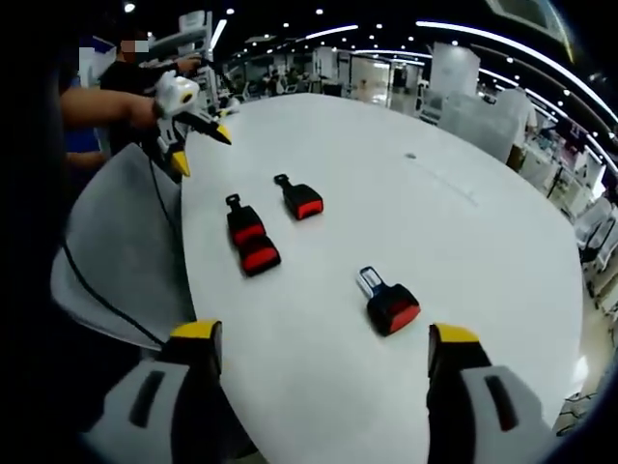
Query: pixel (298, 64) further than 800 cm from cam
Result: No
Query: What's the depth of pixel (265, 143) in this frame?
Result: 60.1 cm
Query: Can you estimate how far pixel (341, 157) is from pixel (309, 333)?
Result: 44.1 cm
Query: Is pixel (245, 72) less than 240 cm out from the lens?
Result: No
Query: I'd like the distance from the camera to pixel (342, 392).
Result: 16.1 cm
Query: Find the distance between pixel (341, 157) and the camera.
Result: 50.7 cm
